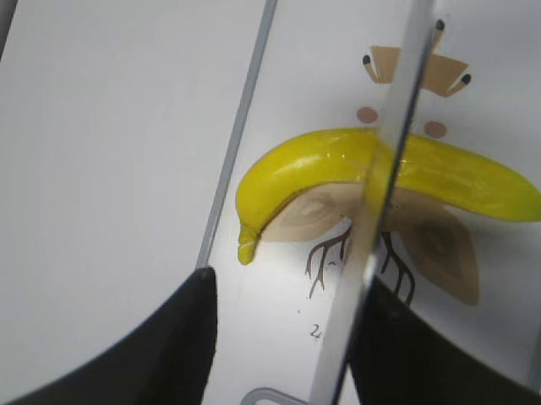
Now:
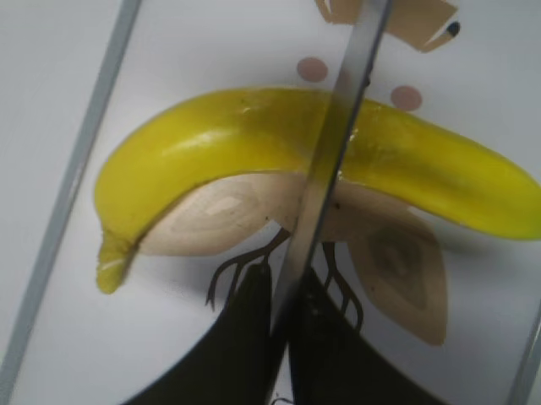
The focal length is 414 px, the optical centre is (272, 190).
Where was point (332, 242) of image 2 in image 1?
[388, 232]
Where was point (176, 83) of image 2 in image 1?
[280, 132]
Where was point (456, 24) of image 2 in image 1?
[468, 75]
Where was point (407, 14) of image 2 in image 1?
[432, 74]
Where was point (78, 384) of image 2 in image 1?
[225, 326]
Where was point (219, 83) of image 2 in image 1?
[307, 130]
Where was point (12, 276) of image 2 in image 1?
[185, 257]
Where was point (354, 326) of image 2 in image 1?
[408, 292]
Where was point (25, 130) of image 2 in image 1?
[192, 167]
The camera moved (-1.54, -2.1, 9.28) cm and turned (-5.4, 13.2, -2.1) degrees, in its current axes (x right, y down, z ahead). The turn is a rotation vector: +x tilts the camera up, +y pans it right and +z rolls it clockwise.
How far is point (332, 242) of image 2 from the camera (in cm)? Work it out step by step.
Match in image 1: (388, 232)
Lens distortion: small
With the camera's turn undone = (388, 232) rotated by (5.4, -13.2, 2.1) degrees = (289, 194)
Shift in y = 194 − 242 = -48 px
Pixels from centre = 194 − 190 = 4 px
Depth = (focal length × move down − pixels from centre × move ahead) ÷ shift = (414 × (-2.1) − 4 × 9.28) ÷ (-48) = (-869.4 − 37.12) ÷ (-48) = -906.52 ÷ (-48) = 18.9 cm
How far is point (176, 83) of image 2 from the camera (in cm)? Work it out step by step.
Match in image 1: (280, 132)
Lens distortion: small
With the camera's turn undone = (280, 132) rotated by (5.4, -13.2, 2.1) degrees = (185, 88)
Shift in x = 185 − 176 = 9 px, too small to triangulate
Depth by eye ≈ 18.0 cm
